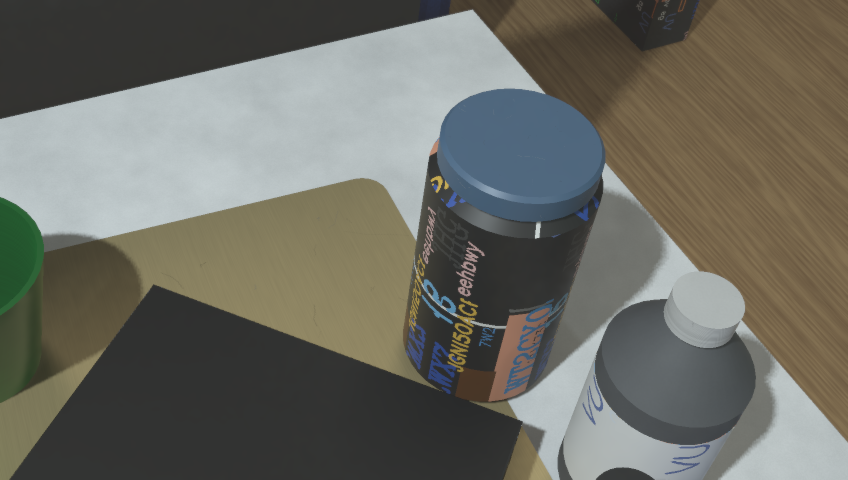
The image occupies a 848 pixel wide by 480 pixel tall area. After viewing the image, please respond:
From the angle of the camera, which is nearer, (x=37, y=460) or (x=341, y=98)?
(x=37, y=460)

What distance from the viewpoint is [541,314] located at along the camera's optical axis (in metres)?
0.494

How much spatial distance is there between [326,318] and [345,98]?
18.7cm

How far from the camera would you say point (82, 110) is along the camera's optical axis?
0.663m

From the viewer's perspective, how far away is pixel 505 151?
17.77 inches

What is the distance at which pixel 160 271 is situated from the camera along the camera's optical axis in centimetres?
58.2

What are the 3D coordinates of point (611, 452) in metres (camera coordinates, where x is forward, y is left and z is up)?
(0.466, -0.084, -0.095)

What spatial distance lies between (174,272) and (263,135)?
4.91 inches

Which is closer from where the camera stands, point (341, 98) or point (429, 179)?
point (429, 179)

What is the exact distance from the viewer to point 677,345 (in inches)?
16.87

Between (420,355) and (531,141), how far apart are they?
5.47 inches

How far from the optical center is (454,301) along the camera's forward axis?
488 mm

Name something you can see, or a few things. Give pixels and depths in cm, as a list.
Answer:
- jar (500, 240): 44.8 cm

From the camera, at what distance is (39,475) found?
44.9 cm

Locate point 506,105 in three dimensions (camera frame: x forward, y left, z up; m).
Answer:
(0.472, -0.038, 0.061)

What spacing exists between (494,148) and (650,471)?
15.9 cm

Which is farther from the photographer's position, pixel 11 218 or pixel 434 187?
pixel 11 218

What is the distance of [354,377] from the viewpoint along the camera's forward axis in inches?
19.67
